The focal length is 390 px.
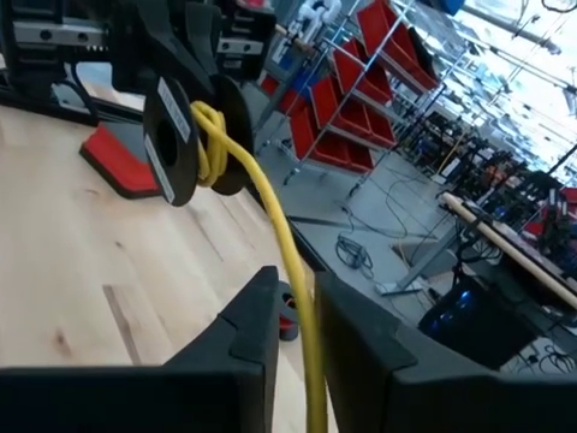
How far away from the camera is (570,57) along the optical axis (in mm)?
4115

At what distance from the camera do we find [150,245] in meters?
0.452

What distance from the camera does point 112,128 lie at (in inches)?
20.27

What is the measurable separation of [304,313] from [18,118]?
0.563 meters

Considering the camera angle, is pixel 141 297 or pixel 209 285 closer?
pixel 141 297

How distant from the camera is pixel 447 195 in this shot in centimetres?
241.9

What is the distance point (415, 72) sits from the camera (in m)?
3.266

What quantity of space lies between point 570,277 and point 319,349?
2872 mm

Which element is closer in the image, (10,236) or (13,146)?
(10,236)

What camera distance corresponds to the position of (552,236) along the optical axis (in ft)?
8.876

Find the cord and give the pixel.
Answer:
[295, 265]

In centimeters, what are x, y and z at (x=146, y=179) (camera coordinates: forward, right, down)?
(50.6, -19.0, -4.8)

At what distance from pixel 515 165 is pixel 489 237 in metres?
2.689

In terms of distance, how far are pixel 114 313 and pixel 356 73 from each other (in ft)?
9.657

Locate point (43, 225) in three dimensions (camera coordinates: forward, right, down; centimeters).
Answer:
(37.9, -24.9, 0.9)

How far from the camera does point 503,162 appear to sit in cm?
447.5

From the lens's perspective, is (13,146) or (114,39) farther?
(13,146)

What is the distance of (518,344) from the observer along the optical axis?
223.0cm
